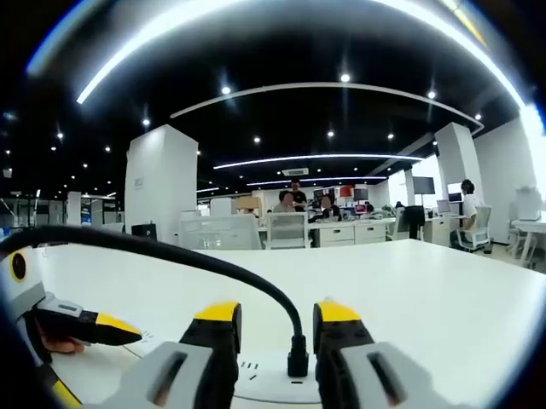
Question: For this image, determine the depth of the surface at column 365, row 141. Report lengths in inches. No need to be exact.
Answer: About 158 inches

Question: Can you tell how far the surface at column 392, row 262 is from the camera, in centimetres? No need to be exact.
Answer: About 39 centimetres

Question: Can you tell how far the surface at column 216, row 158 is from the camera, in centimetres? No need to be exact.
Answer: About 479 centimetres

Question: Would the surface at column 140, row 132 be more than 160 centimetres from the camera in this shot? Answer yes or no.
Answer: Yes

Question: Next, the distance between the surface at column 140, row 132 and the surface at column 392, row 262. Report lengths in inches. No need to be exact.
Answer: About 170 inches

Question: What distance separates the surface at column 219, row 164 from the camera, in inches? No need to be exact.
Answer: About 194 inches

